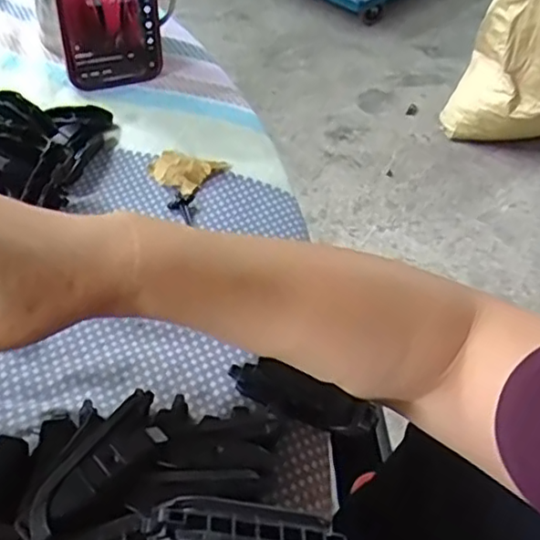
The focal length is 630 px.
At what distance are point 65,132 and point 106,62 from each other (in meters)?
0.09

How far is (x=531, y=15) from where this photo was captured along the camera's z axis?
1.62 meters

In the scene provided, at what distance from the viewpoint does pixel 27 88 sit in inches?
18.56

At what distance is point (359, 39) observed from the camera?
7.389ft

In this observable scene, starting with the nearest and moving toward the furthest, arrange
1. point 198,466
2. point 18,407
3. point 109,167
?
point 198,466
point 18,407
point 109,167

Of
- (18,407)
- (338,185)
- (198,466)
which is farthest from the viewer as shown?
(338,185)

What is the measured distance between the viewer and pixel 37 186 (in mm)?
381

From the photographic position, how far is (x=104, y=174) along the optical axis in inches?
16.64

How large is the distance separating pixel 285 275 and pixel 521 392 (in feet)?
0.39

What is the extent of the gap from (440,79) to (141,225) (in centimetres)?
202.8

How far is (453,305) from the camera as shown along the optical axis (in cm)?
33.4

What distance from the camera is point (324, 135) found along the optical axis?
184.1 cm

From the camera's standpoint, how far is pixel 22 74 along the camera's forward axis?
0.48 m

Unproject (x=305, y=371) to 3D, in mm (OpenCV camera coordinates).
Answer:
(17, 50, 314)

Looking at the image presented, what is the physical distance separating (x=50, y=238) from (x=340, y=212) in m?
1.42

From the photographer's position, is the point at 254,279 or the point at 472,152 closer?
the point at 254,279

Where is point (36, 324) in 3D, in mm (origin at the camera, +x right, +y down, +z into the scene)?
(-87, 20, 233)

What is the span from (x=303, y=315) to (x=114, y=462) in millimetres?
106

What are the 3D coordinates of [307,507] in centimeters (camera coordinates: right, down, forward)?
(1.7, 10.9, 29.4)

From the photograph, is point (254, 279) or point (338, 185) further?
point (338, 185)

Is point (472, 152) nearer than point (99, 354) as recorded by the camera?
No

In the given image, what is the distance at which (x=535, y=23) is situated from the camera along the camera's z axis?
63.86 inches

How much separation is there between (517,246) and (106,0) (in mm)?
1371
